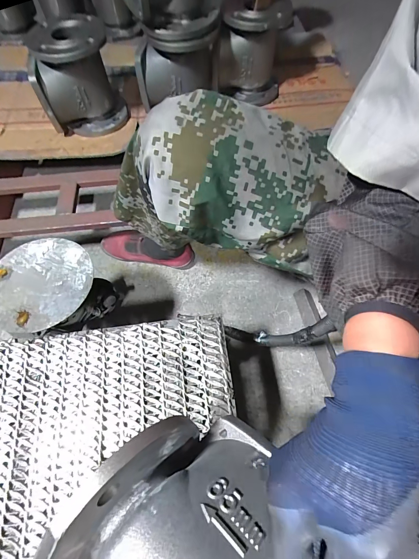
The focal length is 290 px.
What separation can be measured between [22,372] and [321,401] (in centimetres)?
55.4

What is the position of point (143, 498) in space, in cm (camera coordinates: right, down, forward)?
(-5.6, 18.4, 24.2)

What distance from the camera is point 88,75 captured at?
0.640 metres

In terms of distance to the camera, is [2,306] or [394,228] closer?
[394,228]

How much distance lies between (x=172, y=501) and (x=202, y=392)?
0.632 ft

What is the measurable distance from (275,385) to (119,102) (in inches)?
32.15

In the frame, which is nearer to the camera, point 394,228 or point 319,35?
point 394,228

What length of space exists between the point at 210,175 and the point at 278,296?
1.512ft

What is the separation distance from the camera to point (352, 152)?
214mm

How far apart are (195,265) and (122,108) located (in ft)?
1.548

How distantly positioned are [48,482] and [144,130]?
0.452m

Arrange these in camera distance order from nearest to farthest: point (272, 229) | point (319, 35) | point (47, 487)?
point (272, 229) → point (47, 487) → point (319, 35)

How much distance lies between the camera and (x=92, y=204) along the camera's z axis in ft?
2.693

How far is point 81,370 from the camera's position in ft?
1.435

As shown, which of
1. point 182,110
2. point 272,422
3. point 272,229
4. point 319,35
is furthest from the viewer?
point 319,35

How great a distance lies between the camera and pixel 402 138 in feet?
0.604

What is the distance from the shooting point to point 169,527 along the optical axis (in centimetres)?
21.6

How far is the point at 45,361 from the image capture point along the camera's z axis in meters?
0.441

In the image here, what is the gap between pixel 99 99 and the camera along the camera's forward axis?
0.705 metres

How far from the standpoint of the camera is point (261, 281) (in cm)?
72.4

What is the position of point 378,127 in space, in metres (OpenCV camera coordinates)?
(0.115, -0.103, 0.196)

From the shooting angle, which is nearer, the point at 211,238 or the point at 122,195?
the point at 211,238

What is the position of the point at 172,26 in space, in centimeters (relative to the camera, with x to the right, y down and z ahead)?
(-7.4, -50.5, 57.4)
